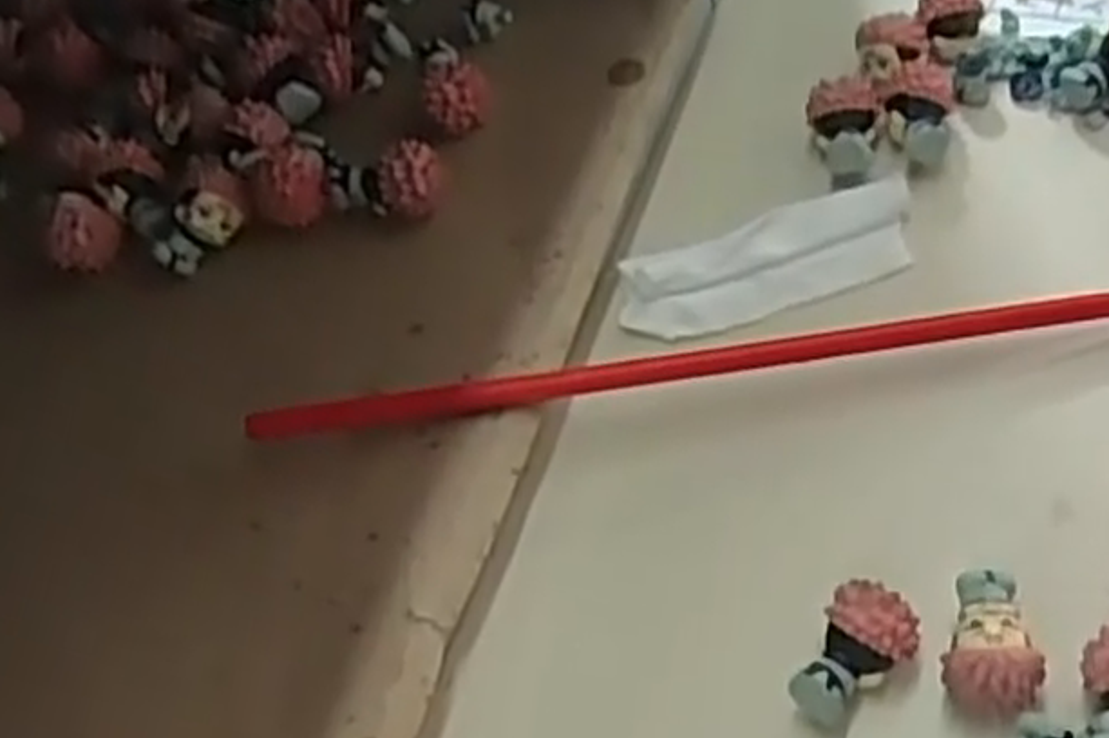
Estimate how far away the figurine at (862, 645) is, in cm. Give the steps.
Edges: (889, 589), (820, 730)
True size: about 3.2 cm
Size in the image = sqrt((889 - 820)^2 + (730 - 589)^2) = 157 px
Focal length: about 1360 px
Depth = focal length * true size / size in the image = 1360 * 3.2 / 157 = 27.7 cm
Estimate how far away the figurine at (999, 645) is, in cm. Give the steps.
Edges: (993, 569), (993, 720)
True size: about 3.1 cm
Size in the image = 720 - 569 = 151 px
Depth = focal length * true size / size in the image = 1360 * 3.1 / 151 = 27.9 cm
